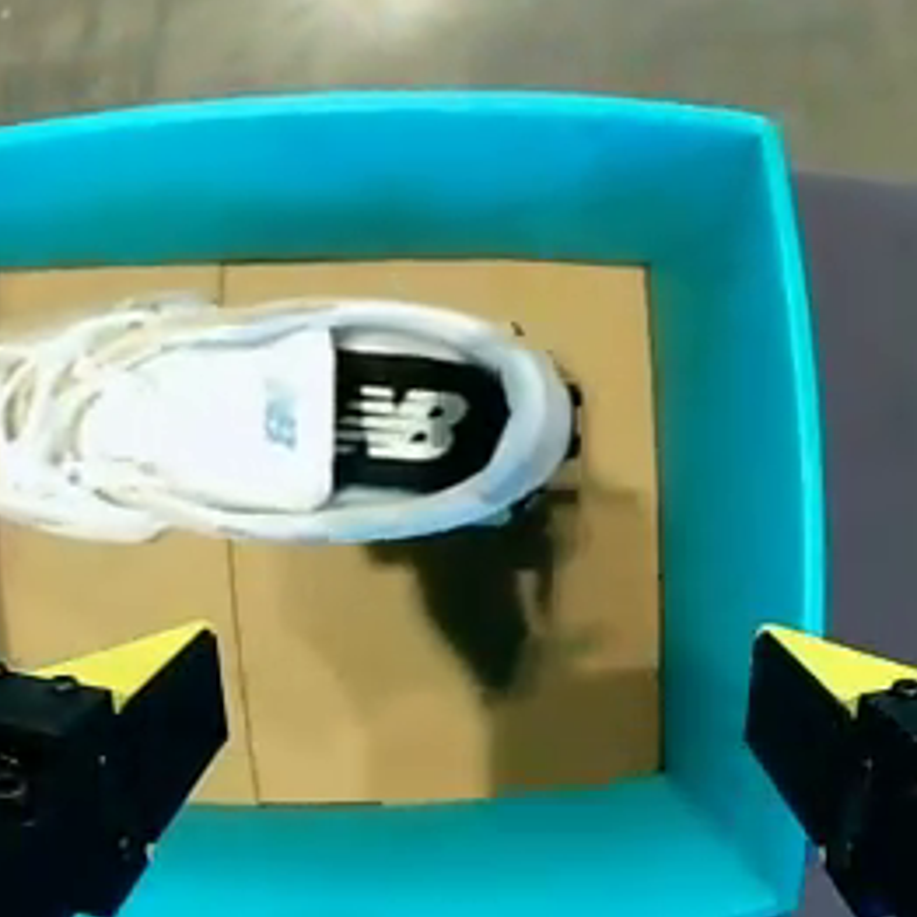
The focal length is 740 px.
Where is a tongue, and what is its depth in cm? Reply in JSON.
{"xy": [225, 421], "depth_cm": 24.3}
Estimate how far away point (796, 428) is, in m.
0.230
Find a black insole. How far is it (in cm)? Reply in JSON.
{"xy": [421, 421], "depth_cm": 30.2}
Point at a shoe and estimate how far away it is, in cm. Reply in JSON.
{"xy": [327, 418], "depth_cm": 24.5}
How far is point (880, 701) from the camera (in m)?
0.077
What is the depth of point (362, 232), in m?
0.318
